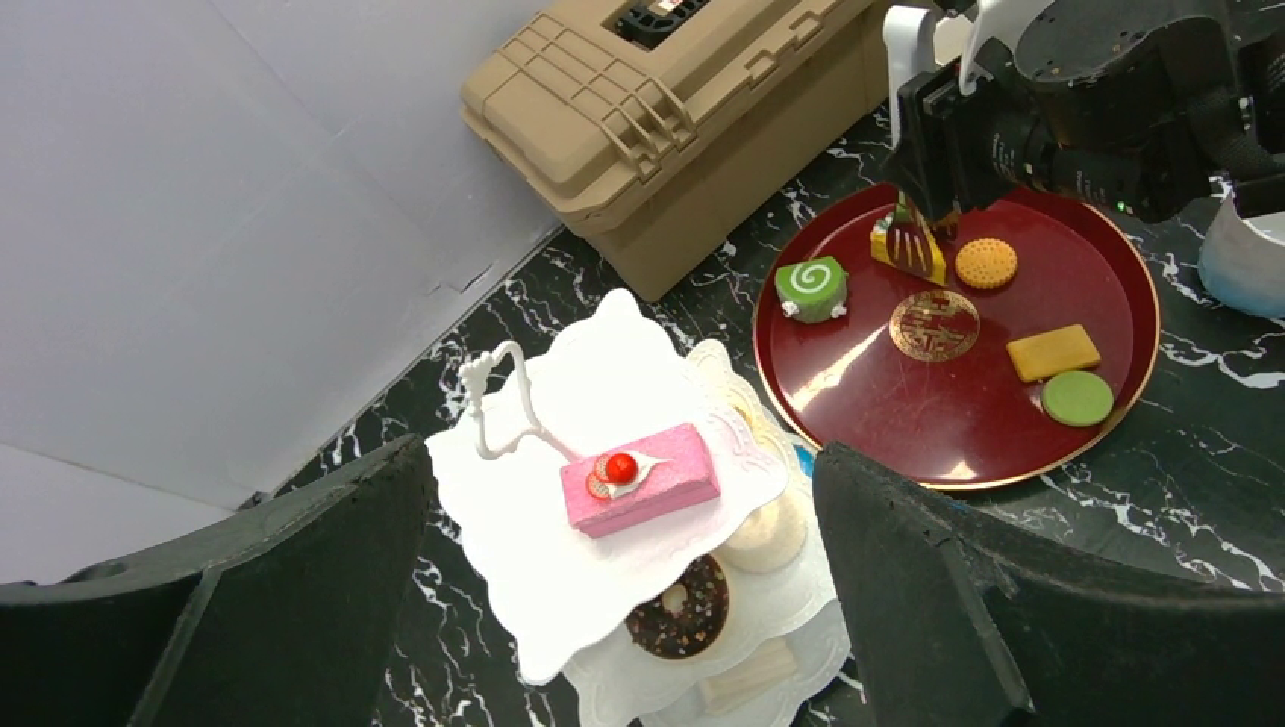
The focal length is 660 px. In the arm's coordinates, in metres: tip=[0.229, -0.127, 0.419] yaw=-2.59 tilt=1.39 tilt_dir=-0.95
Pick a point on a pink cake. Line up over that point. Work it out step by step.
Pink cake: at (649, 477)
Going straight down, the gripper lands at: (792, 615)
Offset right in the image ~ -0.036 m
Offset up in the image ~ 0.039 m
Image right, in the arm's axes = (cos(yaw), sin(yaw)) = (cos(-2.59), sin(-2.59)) = (-0.852, -0.524)
Image up, in the arm's axes = (-sin(yaw), cos(yaw)) = (0.524, -0.852)
Move = offset right * image right + offset up * image up = -0.036 * (-0.852, -0.524) + 0.039 * (0.524, -0.852) = (0.051, -0.014) m
Target = tip + move = (0.229, -0.127) + (0.051, -0.014) = (0.280, -0.141) m
Distance to move = sqrt(0.051**2 + (-0.014)**2) = 0.053 m
Lined up already (within 0.02 m)? 0.053 >= 0.02, so no
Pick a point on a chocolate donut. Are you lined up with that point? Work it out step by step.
Chocolate donut: at (676, 621)
Going straight down, the gripper lands at: (792, 615)
Offset right in the image ~ -0.063 m
Offset up in the image ~ -0.003 m
Image right, in the arm's axes = (cos(yaw), sin(yaw)) = (cos(-2.59), sin(-2.59)) = (-0.852, -0.524)
Image up, in the arm's axes = (-sin(yaw), cos(yaw)) = (0.524, -0.852)
Move = offset right * image right + offset up * image up = -0.063 * (-0.852, -0.524) + (-0.003) * (0.524, -0.852) = (0.052, 0.036) m
Target = tip + move = (0.229, -0.127) + (0.052, 0.036) = (0.281, -0.091) m
Distance to move = sqrt(0.052**2 + 0.036**2) = 0.063 m
Lined up (within 0.02 m)? 0.063 >= 0.02, so no
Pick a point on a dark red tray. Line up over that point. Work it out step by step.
Dark red tray: at (943, 420)
Going straight down, the gripper lands at: (792, 615)
Offset right in the image ~ 0.118 m
Offset up in the image ~ 0.159 m
Image right, in the arm's axes = (cos(yaw), sin(yaw)) = (cos(-2.59), sin(-2.59)) = (-0.852, -0.524)
Image up, in the arm's axes = (-sin(yaw), cos(yaw)) = (0.524, -0.852)
Move = offset right * image right + offset up * image up = 0.118 * (-0.852, -0.524) + 0.159 * (0.524, -0.852) = (-0.017, -0.197) m
Target = tip + move = (0.229, -0.127) + (-0.017, -0.197) = (0.212, -0.324) m
Distance to move = sqrt((-0.017)**2 + (-0.197)**2) = 0.198 m
Lined up already (within 0.02 m)? 0.198 >= 0.02, so no
